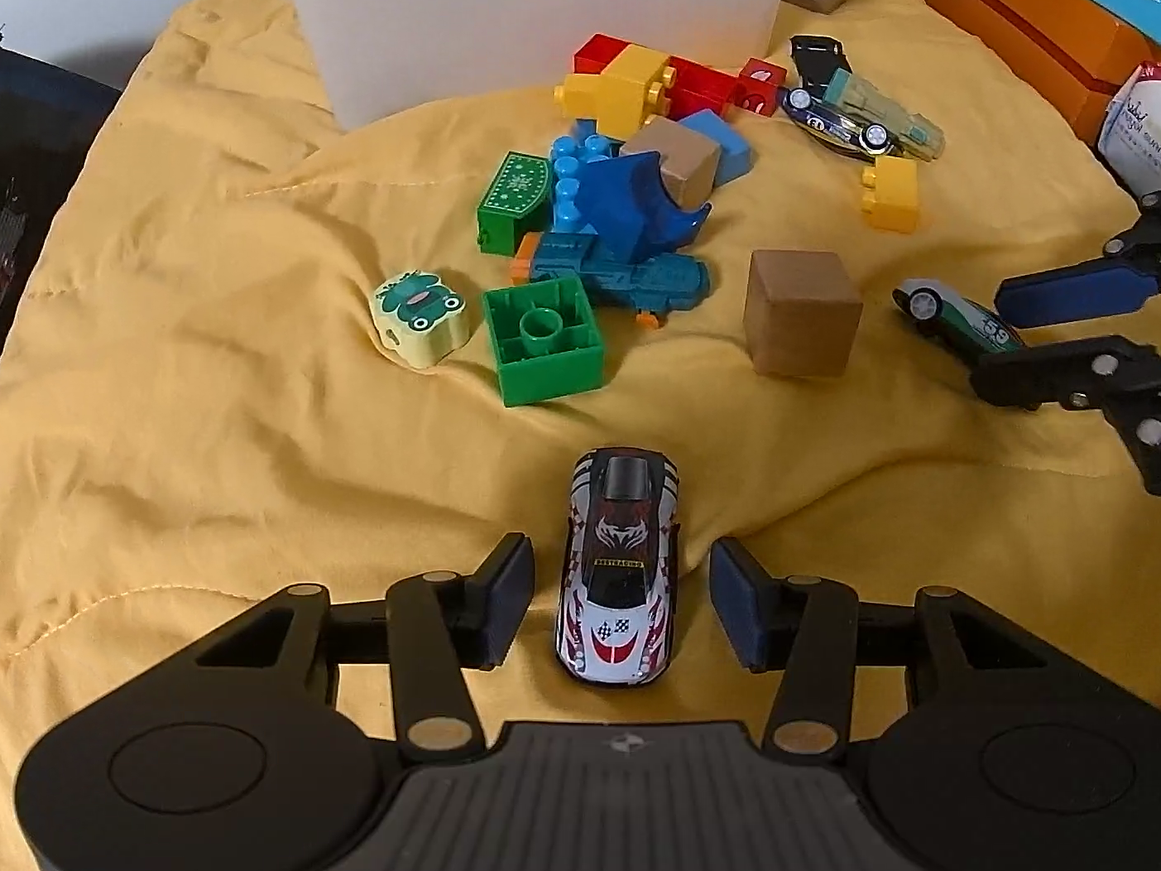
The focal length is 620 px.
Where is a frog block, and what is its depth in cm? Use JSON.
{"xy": [419, 317], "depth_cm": 17.6}
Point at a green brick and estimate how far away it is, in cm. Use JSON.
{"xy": [544, 342], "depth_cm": 16.5}
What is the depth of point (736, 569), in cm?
11.8
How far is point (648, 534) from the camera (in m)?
0.14
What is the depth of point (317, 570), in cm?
14.2
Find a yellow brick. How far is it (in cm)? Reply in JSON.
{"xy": [891, 197], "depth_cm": 21.1}
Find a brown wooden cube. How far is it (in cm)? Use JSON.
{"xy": [800, 313], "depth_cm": 16.3}
